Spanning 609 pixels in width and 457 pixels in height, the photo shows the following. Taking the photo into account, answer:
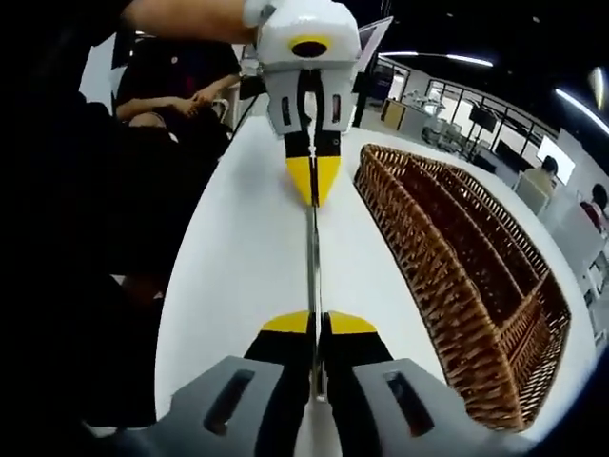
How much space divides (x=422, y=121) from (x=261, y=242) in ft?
16.86

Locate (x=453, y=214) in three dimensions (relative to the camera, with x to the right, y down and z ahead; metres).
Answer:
(0.158, -0.008, 0.191)

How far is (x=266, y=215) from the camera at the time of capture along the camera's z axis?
0.620 feet

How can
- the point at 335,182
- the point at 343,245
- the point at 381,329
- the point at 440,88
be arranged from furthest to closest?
the point at 440,88 > the point at 335,182 > the point at 343,245 > the point at 381,329

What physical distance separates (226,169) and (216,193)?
0.182 ft

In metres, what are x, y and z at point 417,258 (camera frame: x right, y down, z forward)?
(0.081, 0.029, 0.144)

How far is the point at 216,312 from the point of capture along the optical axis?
0.364 feet

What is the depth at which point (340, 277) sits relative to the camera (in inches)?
5.93

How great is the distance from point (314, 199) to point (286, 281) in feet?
0.28

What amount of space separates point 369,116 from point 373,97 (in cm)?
78.4

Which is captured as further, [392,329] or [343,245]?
[343,245]

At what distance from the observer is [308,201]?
19.4cm

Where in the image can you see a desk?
[247, 228]

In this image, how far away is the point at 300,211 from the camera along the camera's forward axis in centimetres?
20.2

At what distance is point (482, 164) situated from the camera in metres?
2.85

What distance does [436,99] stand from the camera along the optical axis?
410.9 cm

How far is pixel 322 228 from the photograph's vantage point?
190mm

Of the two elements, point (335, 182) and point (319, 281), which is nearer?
point (319, 281)
